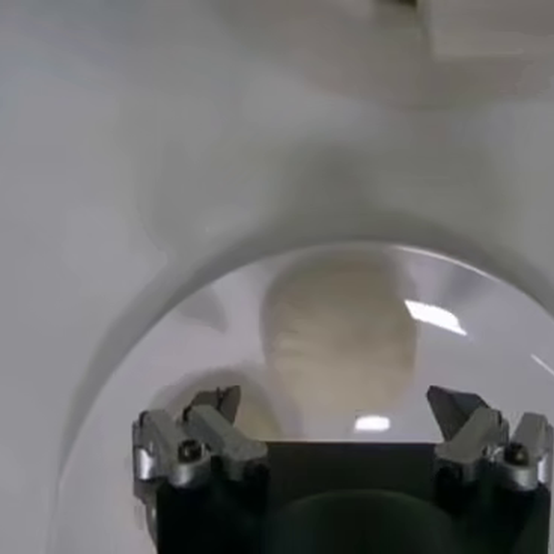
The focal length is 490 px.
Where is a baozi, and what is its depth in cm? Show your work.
Location: (337, 331)
Endpoints: (335, 255), (345, 414)
Apparent span = √((345 - 335)² + (414 - 255)²) = 159 px
Physical span ≈ 9.0 cm
Distance from the camera = focal length × physical span / apparent span = 490 × 9.0 / 159 = 27.7 cm
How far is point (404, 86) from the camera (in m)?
0.299
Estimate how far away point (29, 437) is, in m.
0.265
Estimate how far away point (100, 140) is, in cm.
27.9
